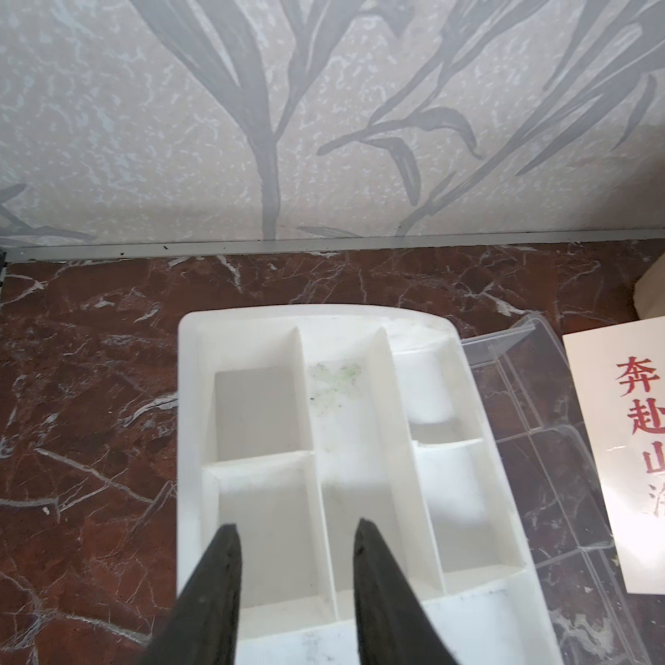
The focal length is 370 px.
left/right shift for the white plastic drawer organizer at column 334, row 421: right: 2.3 centimetres
the white plastic drawer organizer forward offset from the gripper tips along the approach axis: 12.0 centimetres
